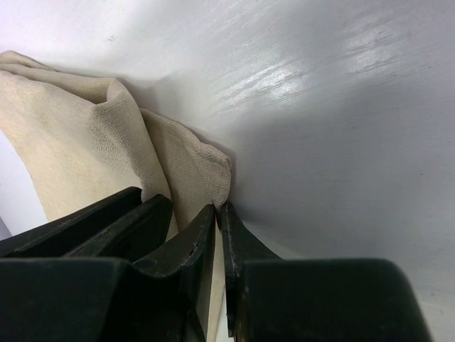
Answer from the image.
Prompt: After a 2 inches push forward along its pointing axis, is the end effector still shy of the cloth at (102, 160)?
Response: No.

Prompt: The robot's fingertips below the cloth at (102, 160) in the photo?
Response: Yes.

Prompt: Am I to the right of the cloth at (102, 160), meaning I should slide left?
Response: Yes.

